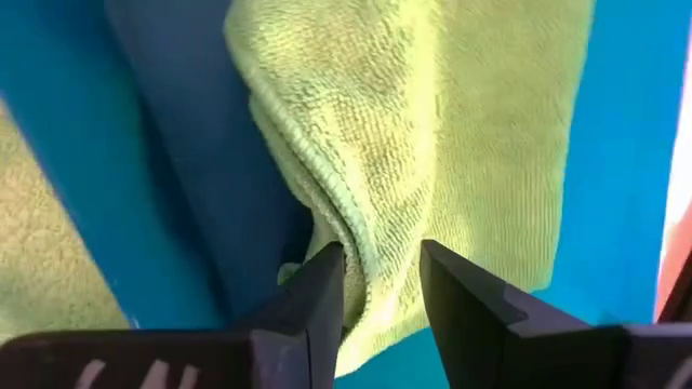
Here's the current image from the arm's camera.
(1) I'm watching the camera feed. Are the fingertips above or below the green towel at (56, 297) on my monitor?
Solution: Above
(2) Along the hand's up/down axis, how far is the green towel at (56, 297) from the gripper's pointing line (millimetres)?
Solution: Down: 35 mm
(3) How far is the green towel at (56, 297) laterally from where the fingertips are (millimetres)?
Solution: Left: 133 mm
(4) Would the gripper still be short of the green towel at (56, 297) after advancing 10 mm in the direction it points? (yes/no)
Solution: Yes
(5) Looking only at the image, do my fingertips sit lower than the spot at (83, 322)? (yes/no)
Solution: No
